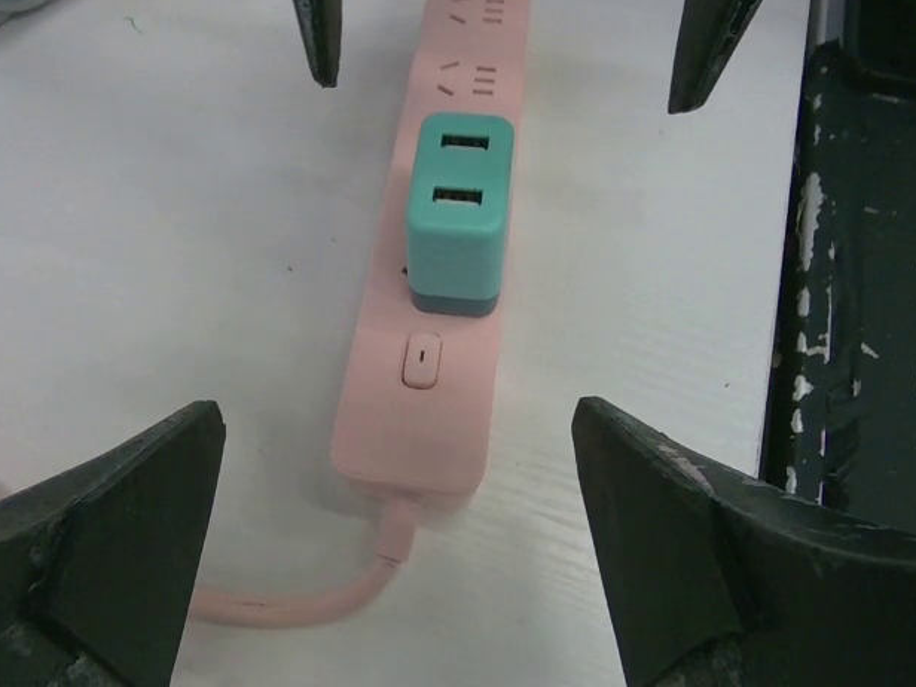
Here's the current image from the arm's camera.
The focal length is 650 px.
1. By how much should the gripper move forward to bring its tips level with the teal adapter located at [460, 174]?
55 mm
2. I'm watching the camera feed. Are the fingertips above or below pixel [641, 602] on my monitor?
above
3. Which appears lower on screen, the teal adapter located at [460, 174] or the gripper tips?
the gripper tips
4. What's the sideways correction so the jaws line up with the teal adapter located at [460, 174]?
16 mm to the right
